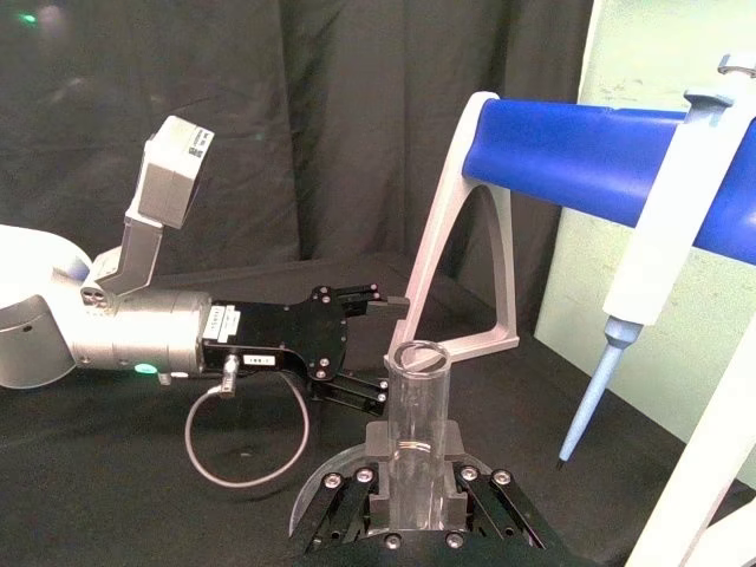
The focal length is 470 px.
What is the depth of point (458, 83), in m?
0.75
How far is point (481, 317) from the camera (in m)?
0.62
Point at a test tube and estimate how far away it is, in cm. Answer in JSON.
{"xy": [418, 463], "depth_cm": 13.4}
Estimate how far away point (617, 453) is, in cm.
39.8
